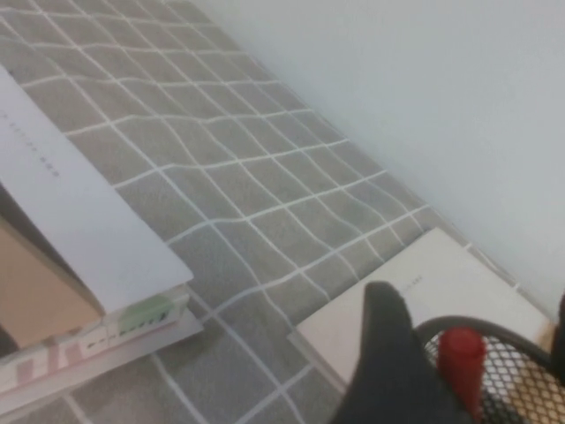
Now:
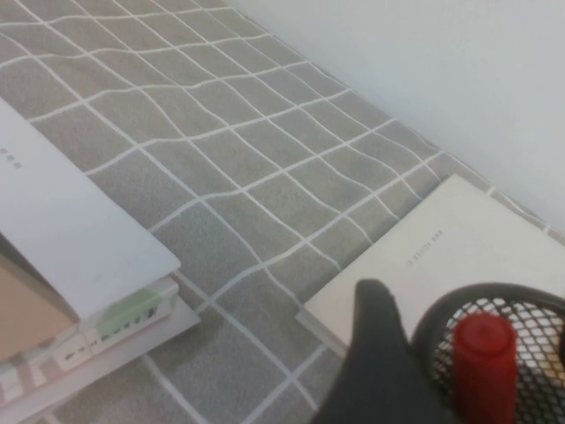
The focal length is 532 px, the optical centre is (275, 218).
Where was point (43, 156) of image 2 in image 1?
[78, 168]
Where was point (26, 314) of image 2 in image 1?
[60, 302]
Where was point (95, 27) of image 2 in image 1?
[124, 57]
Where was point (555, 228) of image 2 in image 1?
[524, 287]
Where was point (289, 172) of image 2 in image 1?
[288, 208]
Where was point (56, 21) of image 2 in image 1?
[89, 47]
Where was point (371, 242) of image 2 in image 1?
[357, 279]
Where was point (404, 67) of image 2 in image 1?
[399, 125]
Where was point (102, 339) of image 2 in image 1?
[120, 334]
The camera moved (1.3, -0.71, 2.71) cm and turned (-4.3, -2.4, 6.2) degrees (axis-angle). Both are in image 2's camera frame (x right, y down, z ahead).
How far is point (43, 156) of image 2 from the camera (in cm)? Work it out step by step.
Same point in image 1: (78, 168)
Lens distortion: small
With the camera's turn undone = (78, 168) rotated by (4.3, 2.4, -6.2) degrees = (95, 149)
Parallax in x = 95 - 43 = 52 px
Pixels from centre = 95 - 275 = -180 px
Depth = (focal length * move right - pixels from centre * move ahead) / parallax = (532 * 1.3 - (-180) * 2.71) / 52 = (691.6 - (-487.8)) / 52 = 1179.4 / 52 = 22.7 cm
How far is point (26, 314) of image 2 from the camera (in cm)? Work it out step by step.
Same point in image 1: (60, 302)
Lens distortion: small
With the camera's turn undone = (60, 302) rotated by (4.3, 2.4, -6.2) degrees = (95, 281)
Parallax in x = 95 - 26 = 69 px
Pixels from centre = 95 - 275 = -180 px
Depth = (focal length * move right - pixels from centre * move ahead) / parallax = (532 * 1.3 - (-180) * 2.71) / 69 = (691.6 - (-487.8)) / 69 = 1179.4 / 69 = 17.1 cm
